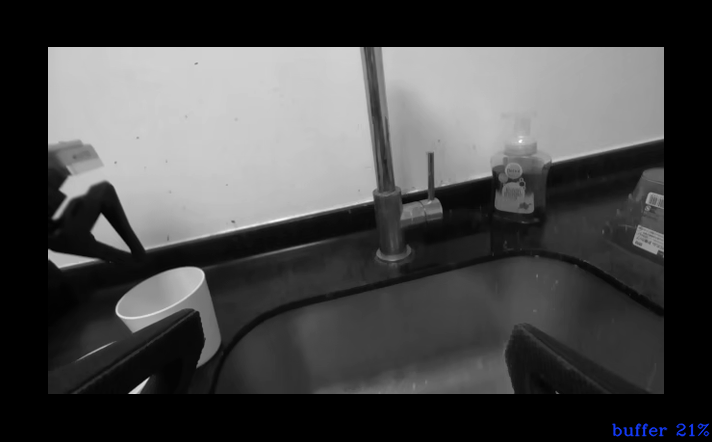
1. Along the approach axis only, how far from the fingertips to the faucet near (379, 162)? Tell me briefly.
About 0.323 m along the axis.
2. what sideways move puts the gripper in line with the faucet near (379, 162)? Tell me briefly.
It comes to 0.025 m right.
